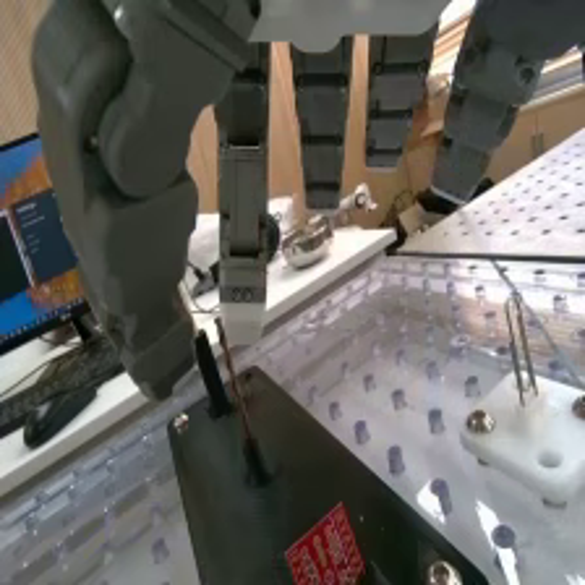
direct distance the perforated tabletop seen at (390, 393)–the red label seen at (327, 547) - 100 millimetres
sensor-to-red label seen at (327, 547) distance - 98 millimetres
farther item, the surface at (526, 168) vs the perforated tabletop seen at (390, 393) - The surface at (526, 168)
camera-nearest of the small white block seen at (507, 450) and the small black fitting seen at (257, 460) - The small white block
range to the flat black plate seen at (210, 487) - 166 millimetres
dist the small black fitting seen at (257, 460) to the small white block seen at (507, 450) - 97 millimetres
